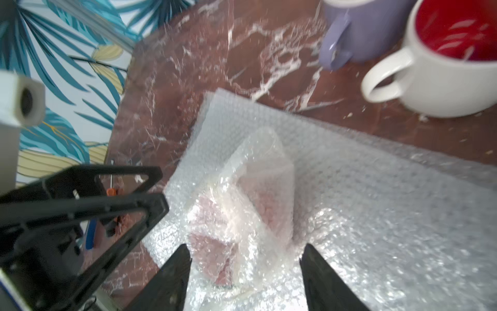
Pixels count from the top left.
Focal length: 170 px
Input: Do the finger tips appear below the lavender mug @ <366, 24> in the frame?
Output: yes
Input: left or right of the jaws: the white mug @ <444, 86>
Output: right
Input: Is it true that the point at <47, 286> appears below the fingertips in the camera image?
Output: yes
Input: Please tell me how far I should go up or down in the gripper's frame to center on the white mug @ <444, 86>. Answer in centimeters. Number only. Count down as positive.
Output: -7.0
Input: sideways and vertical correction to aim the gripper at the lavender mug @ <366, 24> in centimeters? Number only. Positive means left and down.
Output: [-11.6, -11.6]
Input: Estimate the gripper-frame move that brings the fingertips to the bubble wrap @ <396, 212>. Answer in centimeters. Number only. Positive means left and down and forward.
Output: [-15.0, 3.9, 7.0]
